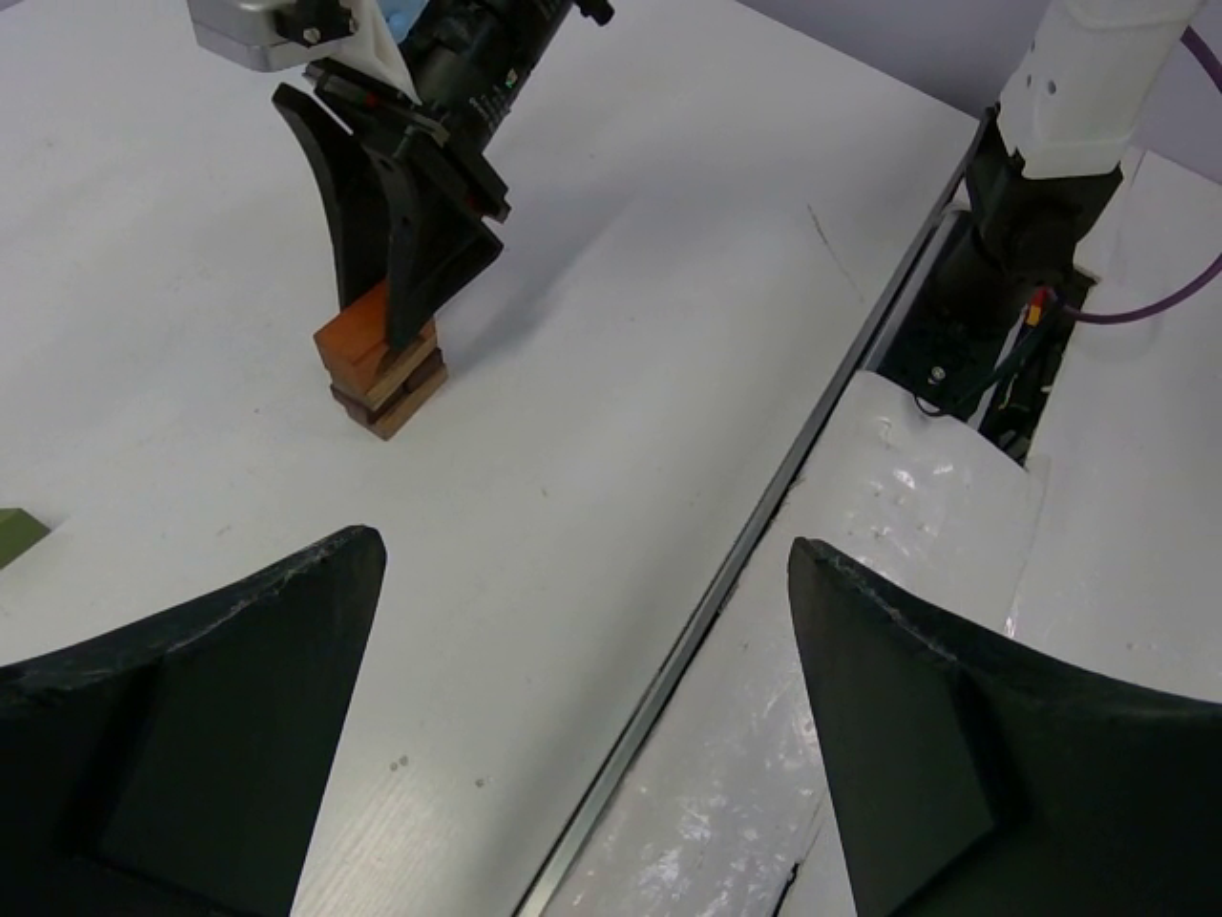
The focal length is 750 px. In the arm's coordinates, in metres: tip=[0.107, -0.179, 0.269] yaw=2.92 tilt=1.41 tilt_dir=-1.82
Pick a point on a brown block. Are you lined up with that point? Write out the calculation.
Brown block: pixel (367, 371)
Going straight down, the gripper lands at: (528, 760)
Offset right in the picture ≈ -0.098 m
Offset up in the picture ≈ 0.180 m
Picture right, in the arm's axes = (cos(yaw), sin(yaw)) = (cos(2.92), sin(2.92)) = (-0.976, 0.220)
Picture up, in the arm's axes = (-sin(yaw), cos(yaw)) = (-0.220, -0.976)
Move = offset right · picture right + offset up · picture up = -0.098 · (-0.976, 0.220) + 0.180 · (-0.220, -0.976) = (0.056, -0.197) m
Goal = tip + move = (0.107, -0.179) + (0.056, -0.197) = (0.163, -0.376) m
Length of the move = √(0.056² + (-0.197)²) = 0.205 m
Lined up (within 0.02 m)? 0.205 ≥ 0.02, so no
